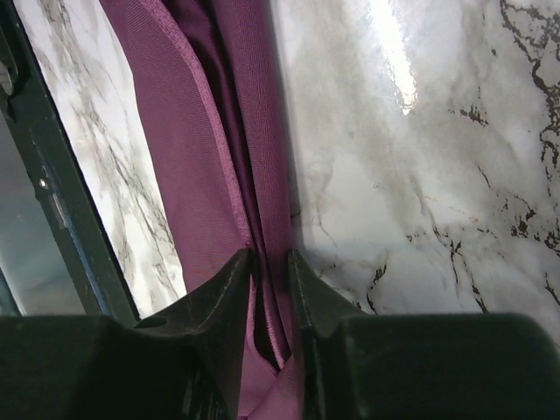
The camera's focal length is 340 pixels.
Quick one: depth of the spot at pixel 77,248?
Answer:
It's 0.348 metres away.
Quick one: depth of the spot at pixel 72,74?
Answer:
It's 0.245 metres away.
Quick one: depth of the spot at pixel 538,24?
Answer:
It's 0.082 metres away.
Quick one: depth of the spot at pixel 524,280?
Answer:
It's 0.100 metres away.
